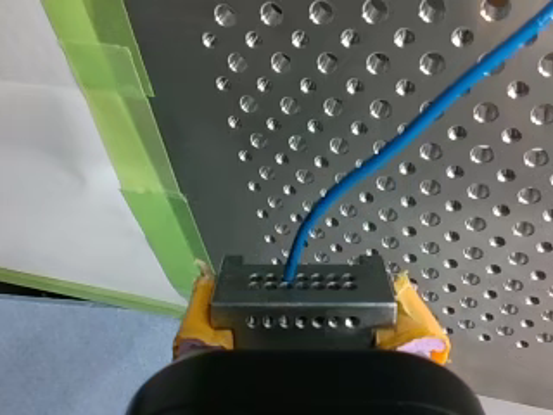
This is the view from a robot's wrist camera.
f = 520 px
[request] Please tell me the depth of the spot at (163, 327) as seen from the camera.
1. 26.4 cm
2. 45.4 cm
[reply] 2
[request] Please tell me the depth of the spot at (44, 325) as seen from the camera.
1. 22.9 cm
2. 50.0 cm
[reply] 2
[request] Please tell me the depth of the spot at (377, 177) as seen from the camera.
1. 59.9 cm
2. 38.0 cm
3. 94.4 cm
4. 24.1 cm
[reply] 4
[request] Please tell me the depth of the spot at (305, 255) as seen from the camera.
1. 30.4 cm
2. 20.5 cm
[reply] 1
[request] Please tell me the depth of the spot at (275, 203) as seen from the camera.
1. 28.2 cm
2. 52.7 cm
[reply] 1
